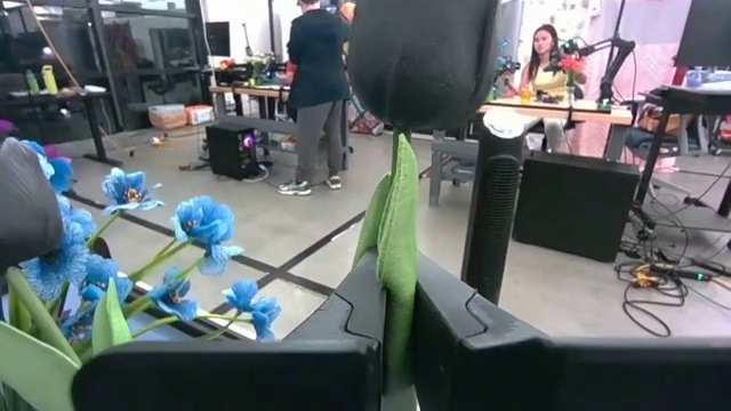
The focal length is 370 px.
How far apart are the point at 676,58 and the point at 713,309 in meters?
1.489

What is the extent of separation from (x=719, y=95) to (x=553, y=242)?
133.9 cm

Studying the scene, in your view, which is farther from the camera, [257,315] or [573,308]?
[573,308]

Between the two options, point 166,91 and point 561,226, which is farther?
point 166,91

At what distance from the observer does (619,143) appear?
243.5cm

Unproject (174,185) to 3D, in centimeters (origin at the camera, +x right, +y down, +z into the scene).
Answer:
(-174.0, -14.3, 337.8)

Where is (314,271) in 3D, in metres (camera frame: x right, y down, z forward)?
(-0.280, 0.397, 2.104)

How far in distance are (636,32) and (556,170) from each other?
1517 millimetres

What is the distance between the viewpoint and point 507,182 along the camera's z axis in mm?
1117

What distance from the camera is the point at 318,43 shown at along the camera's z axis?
2755 millimetres

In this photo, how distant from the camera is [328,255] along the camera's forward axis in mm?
2277

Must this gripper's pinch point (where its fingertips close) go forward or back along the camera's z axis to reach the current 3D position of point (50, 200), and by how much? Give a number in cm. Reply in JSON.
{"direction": "forward", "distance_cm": 3.5}

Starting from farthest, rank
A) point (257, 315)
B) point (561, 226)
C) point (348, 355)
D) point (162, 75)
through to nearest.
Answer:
point (162, 75)
point (561, 226)
point (257, 315)
point (348, 355)

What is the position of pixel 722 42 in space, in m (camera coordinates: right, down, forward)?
(2.112, -0.931, 2.163)

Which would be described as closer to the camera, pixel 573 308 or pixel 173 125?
pixel 573 308

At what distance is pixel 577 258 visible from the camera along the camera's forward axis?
2327 mm

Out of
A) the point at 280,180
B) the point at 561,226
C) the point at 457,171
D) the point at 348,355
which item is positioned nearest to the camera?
the point at 348,355

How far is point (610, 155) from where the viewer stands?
2.492m

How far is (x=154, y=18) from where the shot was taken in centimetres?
467.3

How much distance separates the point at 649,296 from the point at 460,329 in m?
2.448

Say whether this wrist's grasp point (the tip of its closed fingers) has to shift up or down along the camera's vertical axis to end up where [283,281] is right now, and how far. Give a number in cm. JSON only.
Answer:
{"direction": "down", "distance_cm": 41.9}

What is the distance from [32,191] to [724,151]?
15.588 ft

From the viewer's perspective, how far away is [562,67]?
2466 mm

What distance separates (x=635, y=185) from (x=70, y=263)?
2.517 metres

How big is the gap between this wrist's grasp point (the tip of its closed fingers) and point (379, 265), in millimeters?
29

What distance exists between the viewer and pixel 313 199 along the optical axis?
3.098m

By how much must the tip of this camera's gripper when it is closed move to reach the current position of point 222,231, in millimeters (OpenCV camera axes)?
(-99, 0, 121)
